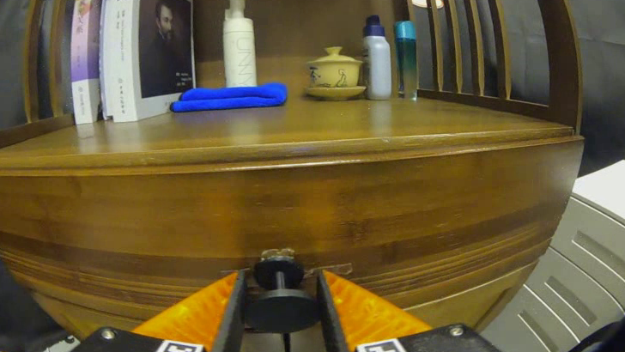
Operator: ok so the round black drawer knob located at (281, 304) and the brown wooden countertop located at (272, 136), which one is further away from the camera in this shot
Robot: the brown wooden countertop
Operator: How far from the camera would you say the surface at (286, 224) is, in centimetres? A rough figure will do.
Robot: 14 centimetres
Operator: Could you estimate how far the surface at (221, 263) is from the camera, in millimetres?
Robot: 146 millimetres
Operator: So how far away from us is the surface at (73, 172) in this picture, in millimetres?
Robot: 117 millimetres
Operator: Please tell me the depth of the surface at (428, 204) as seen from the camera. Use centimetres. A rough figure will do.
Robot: 15 centimetres
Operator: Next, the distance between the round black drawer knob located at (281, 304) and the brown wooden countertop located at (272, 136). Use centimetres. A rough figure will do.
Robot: 10 centimetres
